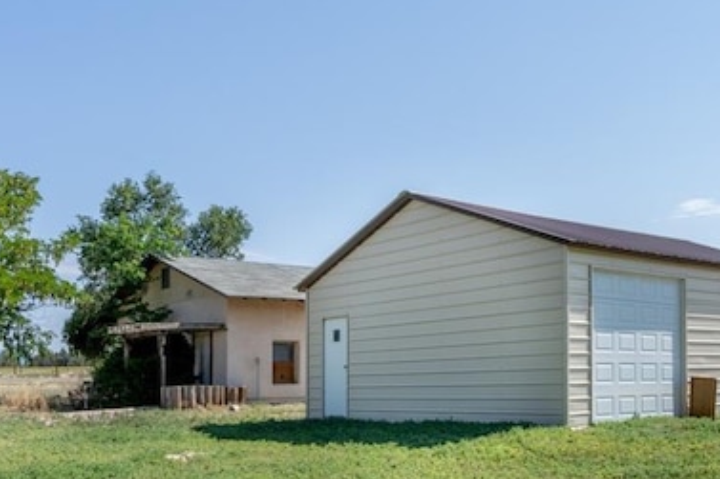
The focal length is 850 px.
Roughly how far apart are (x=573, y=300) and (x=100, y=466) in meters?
6.75

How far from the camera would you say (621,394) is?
507 inches

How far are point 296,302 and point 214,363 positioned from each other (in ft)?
8.72

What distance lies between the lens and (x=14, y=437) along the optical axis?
13880 millimetres

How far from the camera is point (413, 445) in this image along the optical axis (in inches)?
438

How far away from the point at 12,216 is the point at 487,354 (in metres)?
13.6

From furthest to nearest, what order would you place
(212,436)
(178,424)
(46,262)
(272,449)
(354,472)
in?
1. (46,262)
2. (178,424)
3. (212,436)
4. (272,449)
5. (354,472)

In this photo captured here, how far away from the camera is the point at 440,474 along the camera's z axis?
29.2ft

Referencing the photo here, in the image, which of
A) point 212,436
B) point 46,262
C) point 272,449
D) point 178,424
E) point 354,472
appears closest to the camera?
point 354,472

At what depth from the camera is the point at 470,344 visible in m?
13.6

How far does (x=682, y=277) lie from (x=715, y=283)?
1.15 meters

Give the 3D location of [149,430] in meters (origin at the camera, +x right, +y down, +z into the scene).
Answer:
(-3.54, 3.24, 14.61)

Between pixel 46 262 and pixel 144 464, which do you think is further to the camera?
pixel 46 262

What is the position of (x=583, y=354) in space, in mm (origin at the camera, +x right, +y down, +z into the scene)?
(3301, 1693, 12278)

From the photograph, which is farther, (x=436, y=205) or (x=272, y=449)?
(x=436, y=205)

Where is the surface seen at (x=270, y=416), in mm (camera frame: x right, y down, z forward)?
(-1812, 3624, 17404)

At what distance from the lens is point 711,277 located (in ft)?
49.4

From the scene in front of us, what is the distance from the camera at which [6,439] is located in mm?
13614

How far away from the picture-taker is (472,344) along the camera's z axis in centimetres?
1357

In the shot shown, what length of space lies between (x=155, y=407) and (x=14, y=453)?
31.3 feet

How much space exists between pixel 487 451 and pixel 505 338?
3.04m

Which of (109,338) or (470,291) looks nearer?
(470,291)

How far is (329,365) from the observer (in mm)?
16790
